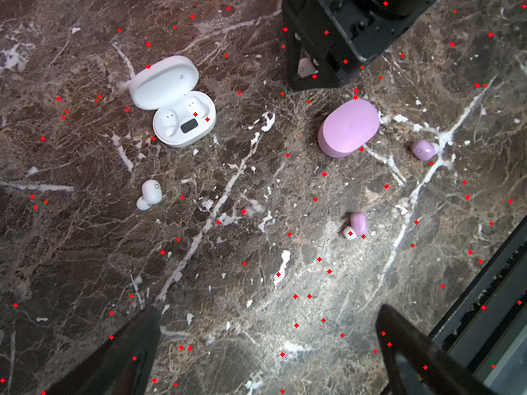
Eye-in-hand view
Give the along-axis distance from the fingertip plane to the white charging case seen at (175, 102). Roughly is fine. 16 cm
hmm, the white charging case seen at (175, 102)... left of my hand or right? left
